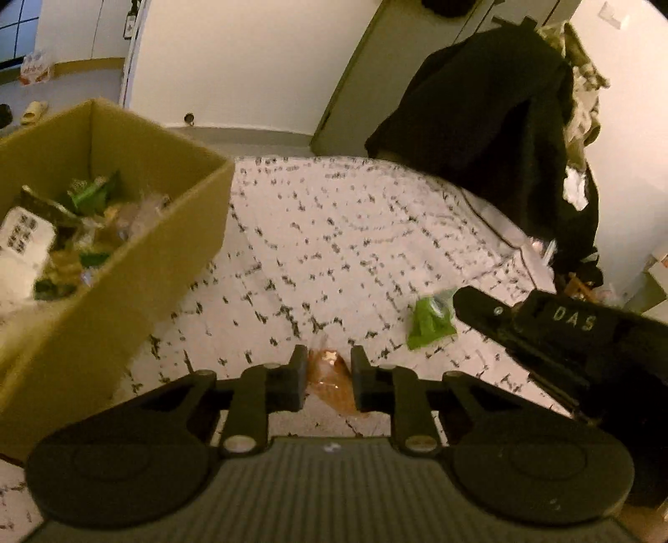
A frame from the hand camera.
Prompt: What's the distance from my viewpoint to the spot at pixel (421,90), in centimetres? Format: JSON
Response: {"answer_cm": 44}

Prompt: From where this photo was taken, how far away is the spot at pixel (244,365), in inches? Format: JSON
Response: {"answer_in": 7}

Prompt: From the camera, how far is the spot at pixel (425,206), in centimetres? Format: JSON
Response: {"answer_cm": 39}

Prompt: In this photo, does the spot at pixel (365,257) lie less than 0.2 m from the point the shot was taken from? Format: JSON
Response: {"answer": false}

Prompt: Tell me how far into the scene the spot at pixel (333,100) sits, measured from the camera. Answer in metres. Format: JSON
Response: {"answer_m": 1.28}

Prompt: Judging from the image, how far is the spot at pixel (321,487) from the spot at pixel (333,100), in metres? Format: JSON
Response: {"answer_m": 1.51}

